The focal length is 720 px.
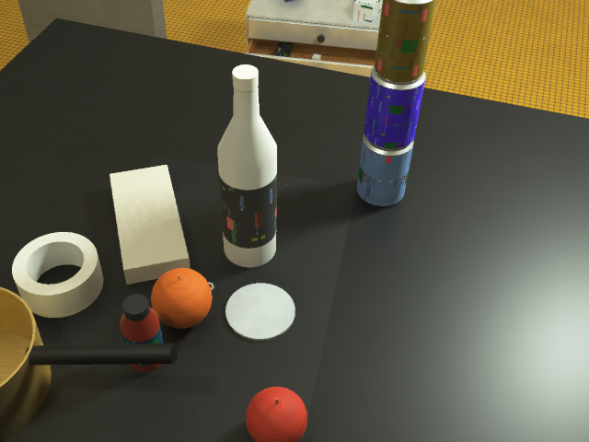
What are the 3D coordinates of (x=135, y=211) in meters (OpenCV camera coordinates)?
(-0.232, -0.014, 1.042)

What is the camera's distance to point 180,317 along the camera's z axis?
0.89 metres

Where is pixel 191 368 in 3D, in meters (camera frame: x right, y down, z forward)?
(-0.129, 0.185, 0.895)

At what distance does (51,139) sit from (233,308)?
48.3cm

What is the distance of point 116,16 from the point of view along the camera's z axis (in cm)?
251.2

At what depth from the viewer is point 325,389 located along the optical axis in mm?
882

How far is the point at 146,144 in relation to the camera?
1.20 metres

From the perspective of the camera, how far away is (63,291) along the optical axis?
0.92m

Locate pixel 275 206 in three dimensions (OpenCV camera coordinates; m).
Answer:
(-0.026, -0.019, 0.969)

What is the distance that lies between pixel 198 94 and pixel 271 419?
70.3 cm

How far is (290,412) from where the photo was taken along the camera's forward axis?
2.590ft

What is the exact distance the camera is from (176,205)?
1.05m

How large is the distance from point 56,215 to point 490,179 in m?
0.68

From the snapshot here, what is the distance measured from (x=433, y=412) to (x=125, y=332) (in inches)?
14.93

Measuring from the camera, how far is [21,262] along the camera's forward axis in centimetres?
94.7

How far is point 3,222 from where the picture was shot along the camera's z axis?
3.495 ft
